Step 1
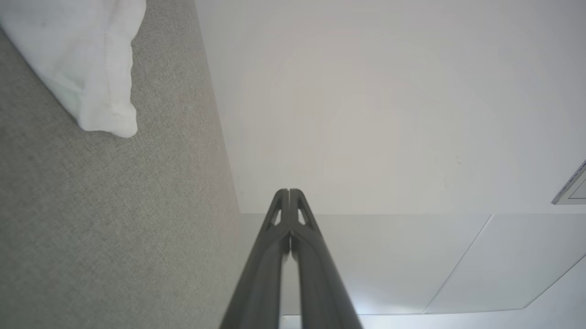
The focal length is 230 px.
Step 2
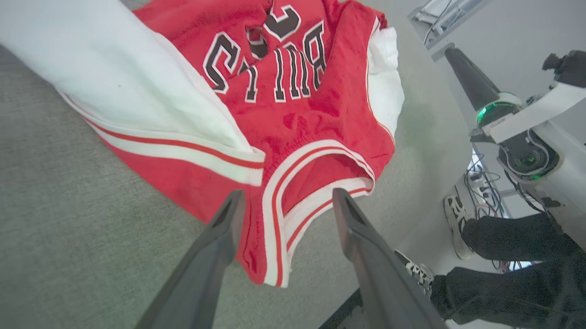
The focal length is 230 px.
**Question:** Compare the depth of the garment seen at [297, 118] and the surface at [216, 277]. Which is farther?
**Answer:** garment seen at [297, 118]

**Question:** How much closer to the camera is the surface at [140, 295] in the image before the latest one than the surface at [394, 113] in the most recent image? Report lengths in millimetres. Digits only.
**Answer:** 136

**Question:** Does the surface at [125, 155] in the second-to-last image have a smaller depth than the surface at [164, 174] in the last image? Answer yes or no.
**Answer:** No.

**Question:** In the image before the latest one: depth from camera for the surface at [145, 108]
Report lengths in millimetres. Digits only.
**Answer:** 186

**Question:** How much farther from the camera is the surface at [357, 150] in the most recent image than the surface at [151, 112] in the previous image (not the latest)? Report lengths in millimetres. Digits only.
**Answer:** 47

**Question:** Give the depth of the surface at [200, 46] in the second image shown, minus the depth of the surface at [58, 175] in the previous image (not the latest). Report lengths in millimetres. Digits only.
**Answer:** 48

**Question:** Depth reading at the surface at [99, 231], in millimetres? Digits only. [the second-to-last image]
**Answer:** 143

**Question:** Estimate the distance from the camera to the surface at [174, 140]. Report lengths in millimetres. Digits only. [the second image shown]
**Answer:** 122

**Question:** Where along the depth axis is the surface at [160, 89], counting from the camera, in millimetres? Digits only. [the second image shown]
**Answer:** 107

